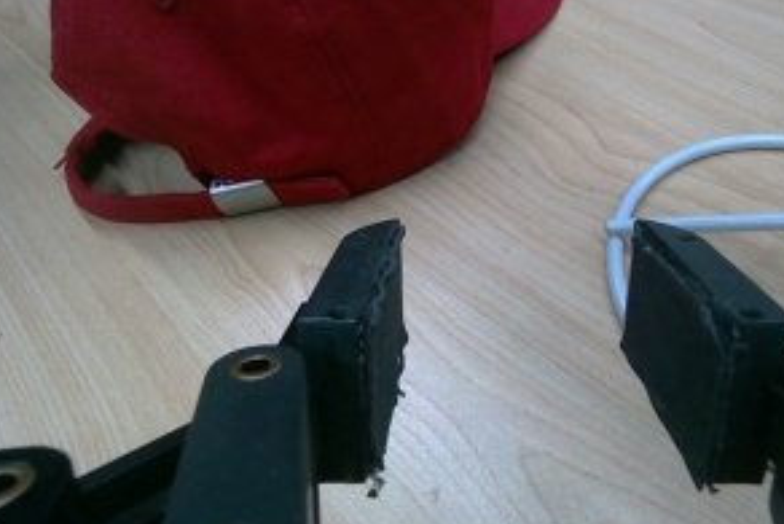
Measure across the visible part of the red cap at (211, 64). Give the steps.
True size: about 15.4 cm
Edges: (55, 64), (492, 64)
Apparent size = 492 - 55 = 437 px
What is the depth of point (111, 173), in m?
0.24
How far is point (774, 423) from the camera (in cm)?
7.3
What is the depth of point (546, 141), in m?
0.24
